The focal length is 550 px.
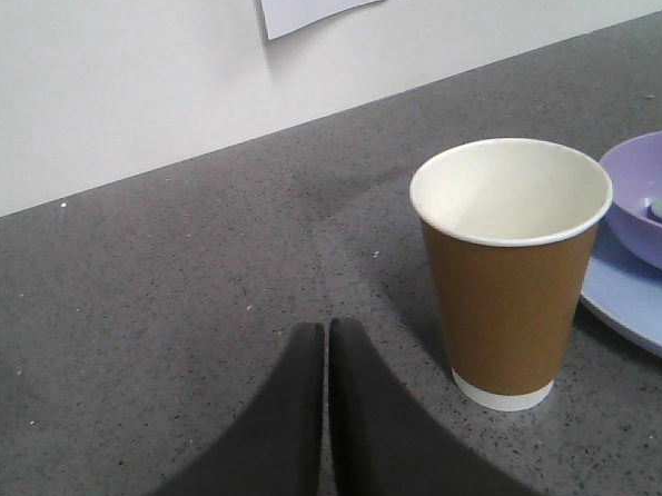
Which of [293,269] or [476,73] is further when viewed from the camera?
[476,73]

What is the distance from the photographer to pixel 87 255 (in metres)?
0.469

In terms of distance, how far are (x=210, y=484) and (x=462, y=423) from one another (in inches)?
10.07

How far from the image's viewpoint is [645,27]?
26.58 inches

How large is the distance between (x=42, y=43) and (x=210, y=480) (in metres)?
0.550

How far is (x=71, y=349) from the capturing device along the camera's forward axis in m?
0.383

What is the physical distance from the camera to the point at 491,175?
0.954 ft

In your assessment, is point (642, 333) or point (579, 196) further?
point (642, 333)

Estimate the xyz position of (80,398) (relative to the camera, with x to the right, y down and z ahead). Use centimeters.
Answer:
(-15.6, 9.4, 34.8)

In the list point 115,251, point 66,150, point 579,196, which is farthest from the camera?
point 66,150

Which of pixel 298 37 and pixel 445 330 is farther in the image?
pixel 298 37

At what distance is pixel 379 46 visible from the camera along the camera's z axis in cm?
61.8

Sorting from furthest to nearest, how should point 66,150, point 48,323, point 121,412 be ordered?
point 66,150 > point 48,323 > point 121,412

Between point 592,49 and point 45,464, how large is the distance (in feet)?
2.223

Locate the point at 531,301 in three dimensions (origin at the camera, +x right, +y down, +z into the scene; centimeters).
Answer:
(8.8, 2.3, 24.3)

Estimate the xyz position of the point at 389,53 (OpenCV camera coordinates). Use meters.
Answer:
(0.069, -0.226, 0.628)

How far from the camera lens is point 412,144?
0.537m

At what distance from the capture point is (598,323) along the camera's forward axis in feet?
1.083

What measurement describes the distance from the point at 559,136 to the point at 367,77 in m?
0.230

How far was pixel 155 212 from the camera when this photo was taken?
19.90 inches

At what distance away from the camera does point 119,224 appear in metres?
0.501

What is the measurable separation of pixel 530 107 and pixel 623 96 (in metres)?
0.090

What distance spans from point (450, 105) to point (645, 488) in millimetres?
426
